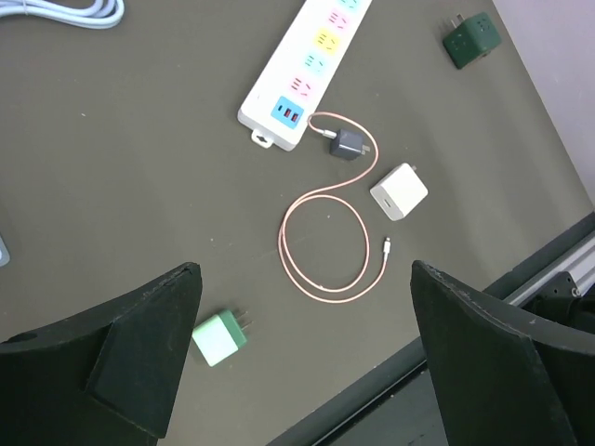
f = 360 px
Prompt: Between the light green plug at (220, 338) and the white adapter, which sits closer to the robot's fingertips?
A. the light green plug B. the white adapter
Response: A. the light green plug

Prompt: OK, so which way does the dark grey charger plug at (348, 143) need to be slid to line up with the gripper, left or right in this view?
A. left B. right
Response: A. left

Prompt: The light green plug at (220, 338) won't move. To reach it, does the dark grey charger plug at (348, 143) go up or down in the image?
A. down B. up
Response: A. down

